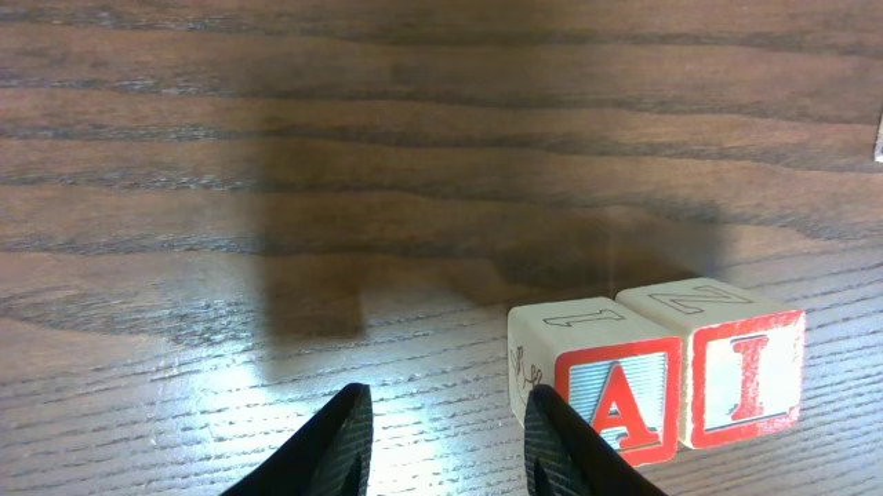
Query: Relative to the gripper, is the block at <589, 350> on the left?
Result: no
